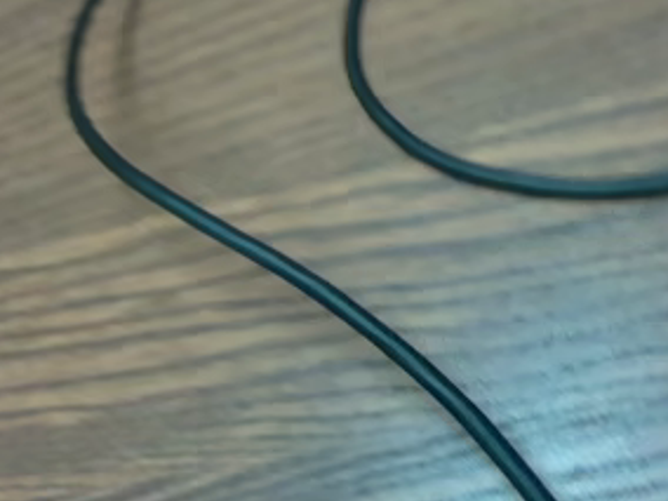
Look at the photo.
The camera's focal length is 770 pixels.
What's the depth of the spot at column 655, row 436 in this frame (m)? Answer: 0.152 m.
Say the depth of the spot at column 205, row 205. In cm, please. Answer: 21.4 cm.
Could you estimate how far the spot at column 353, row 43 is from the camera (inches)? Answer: 8.6 in.
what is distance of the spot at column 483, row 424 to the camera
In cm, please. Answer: 14.7 cm.
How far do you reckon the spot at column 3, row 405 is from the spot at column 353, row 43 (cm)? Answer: 13.9 cm.
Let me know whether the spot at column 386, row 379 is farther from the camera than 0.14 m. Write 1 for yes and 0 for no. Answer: 1
